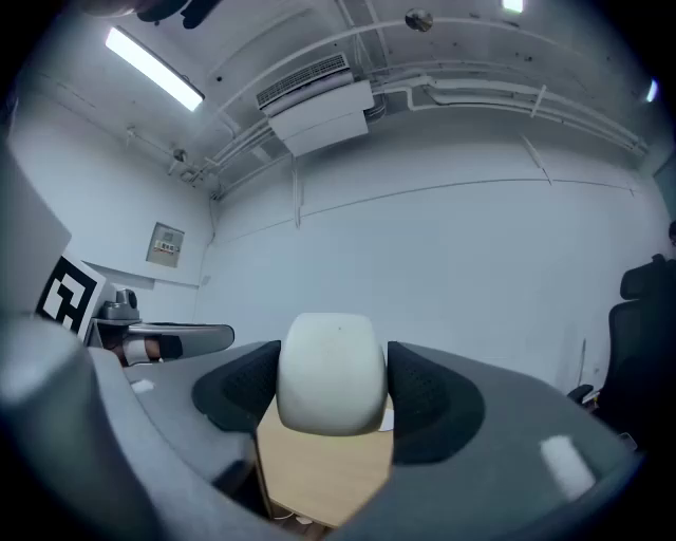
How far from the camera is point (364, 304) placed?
112.3 cm

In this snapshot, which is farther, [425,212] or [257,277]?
[257,277]

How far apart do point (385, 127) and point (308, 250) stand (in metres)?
1.688

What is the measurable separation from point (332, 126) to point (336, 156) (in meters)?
0.400

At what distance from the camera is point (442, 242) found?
102.0 cm

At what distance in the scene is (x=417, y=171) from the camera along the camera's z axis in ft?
3.958

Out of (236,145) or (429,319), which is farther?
(236,145)

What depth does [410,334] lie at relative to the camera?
963 millimetres

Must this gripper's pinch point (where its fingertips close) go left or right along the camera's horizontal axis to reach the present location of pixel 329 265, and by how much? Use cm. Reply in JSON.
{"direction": "left", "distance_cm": 6.5}

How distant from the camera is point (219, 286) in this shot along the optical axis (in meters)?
1.820

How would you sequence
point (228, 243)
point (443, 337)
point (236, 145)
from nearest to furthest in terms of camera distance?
point (443, 337), point (236, 145), point (228, 243)

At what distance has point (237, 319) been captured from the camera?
5.120 feet

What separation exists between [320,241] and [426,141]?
1.482 m

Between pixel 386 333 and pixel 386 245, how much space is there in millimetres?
633

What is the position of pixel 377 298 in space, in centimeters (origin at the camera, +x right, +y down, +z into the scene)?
(28.1, 21.9, 110.3)

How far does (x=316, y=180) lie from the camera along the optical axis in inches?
63.24

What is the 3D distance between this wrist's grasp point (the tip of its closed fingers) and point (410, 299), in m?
1.052

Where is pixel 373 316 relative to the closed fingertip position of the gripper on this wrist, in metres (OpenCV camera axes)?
(0.256, 0.290, 0.975)

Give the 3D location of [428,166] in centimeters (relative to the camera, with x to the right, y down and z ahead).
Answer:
(80.9, -90.6, 118.1)

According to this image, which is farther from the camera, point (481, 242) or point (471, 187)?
point (471, 187)

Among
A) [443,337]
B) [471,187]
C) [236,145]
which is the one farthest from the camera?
[236,145]

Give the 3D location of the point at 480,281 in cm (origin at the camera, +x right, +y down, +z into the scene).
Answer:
(95.5, 9.4, 86.5)

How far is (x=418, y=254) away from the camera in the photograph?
1.067m

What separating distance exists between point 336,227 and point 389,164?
2.648 feet

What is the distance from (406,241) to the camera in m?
1.120

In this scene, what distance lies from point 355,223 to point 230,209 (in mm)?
2071

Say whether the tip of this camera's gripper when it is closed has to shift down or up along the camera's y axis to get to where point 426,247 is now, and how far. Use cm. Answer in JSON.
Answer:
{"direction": "up", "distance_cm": 19.5}
